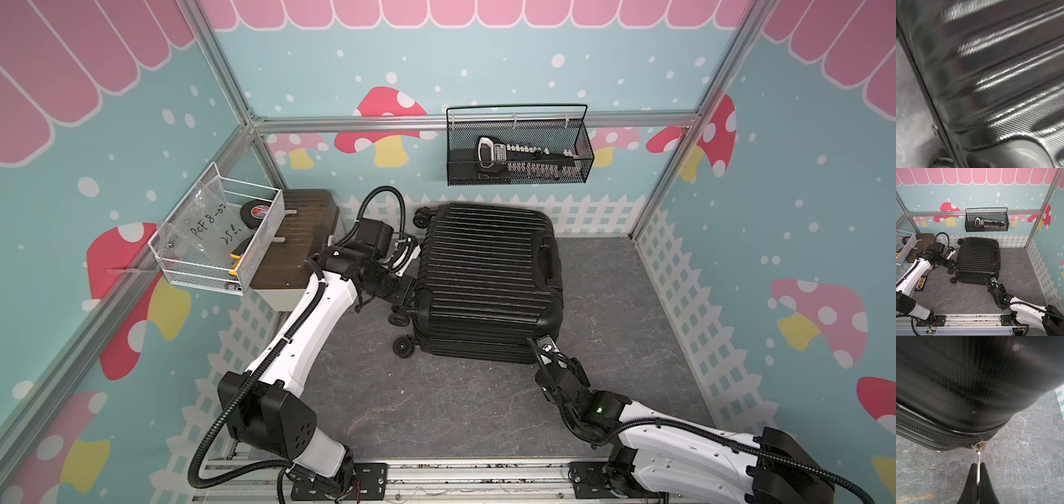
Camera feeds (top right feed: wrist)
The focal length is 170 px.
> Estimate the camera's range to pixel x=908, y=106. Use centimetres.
about 28.9 cm
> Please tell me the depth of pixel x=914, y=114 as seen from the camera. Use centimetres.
about 28.9 cm
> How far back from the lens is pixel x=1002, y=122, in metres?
about 0.106 m
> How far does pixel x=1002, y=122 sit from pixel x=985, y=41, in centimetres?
about 4.9 cm
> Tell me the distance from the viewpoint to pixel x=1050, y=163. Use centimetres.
about 10.7 cm
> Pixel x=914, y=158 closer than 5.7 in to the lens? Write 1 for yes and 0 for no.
0
